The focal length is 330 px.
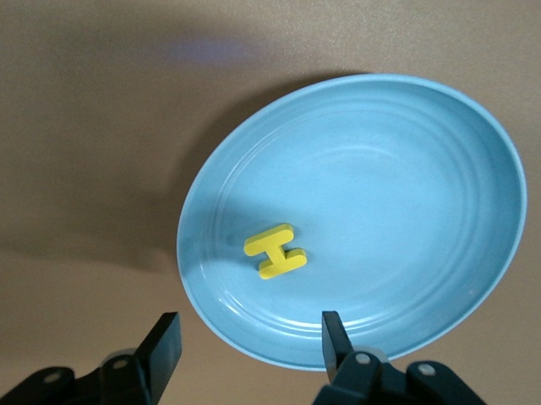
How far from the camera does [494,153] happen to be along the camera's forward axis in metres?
0.169

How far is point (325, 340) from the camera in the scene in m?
0.142

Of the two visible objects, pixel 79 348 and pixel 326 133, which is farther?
pixel 79 348

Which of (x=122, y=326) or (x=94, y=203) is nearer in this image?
(x=94, y=203)

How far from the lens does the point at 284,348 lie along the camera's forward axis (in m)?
0.226

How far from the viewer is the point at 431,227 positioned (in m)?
0.205

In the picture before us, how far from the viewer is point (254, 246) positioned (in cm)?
19.2

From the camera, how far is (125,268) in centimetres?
20.5

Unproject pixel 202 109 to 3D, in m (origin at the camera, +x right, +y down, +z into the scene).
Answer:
(-0.035, -0.048, 0.165)

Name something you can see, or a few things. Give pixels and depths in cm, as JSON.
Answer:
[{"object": "round sky-blue plate", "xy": [407, 194], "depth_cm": 19.3}]

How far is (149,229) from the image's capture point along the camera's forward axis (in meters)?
0.194

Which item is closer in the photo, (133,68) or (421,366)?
(421,366)

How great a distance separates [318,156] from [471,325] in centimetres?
19.5

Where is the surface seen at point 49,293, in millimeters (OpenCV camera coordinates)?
(-144, 58, 210)

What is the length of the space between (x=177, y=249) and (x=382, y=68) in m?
0.141

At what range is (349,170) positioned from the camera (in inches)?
7.23

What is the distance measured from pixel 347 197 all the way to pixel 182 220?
94 mm

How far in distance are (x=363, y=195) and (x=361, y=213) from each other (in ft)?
0.040
